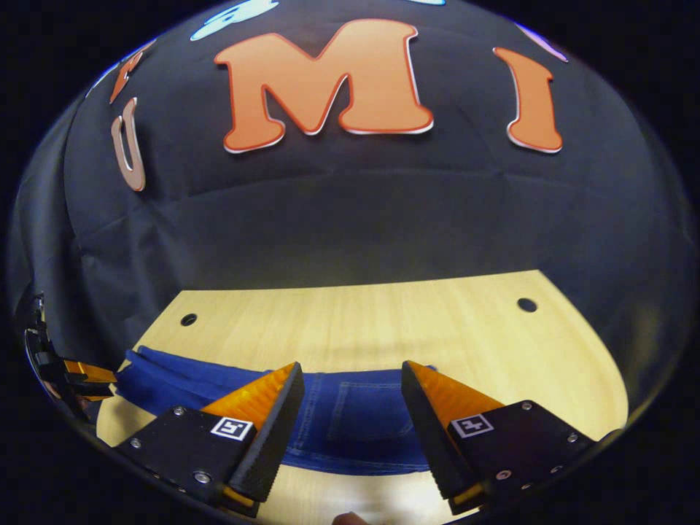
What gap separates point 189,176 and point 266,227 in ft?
0.708

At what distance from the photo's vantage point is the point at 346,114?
30.6 centimetres

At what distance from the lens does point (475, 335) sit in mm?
356

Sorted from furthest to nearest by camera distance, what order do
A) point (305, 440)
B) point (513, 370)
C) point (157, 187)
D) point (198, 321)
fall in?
point (198, 321) → point (157, 187) → point (513, 370) → point (305, 440)

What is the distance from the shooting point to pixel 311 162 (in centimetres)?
36.3

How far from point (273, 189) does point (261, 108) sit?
17.8cm

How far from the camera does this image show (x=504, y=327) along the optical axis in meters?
0.360

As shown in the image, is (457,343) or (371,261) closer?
(457,343)

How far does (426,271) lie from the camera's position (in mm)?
514

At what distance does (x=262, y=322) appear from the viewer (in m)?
0.456

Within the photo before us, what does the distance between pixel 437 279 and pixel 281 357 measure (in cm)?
39.3

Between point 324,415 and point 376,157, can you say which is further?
point 376,157

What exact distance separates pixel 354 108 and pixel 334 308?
0.433m

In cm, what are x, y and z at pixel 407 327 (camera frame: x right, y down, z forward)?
(10.5, 13.3, 40.4)

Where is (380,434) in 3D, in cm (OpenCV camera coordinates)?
(3.6, 22.3, 19.8)

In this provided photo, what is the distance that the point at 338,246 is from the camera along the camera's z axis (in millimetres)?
478

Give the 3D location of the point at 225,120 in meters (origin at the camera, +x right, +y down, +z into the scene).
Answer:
(-0.219, -0.289, 0.298)

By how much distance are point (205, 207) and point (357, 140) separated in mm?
340

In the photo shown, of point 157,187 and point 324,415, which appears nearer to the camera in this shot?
point 324,415

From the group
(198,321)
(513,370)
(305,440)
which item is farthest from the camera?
(198,321)

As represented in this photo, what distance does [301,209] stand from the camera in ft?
1.385

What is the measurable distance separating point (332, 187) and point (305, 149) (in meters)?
0.090

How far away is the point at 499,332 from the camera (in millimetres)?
351
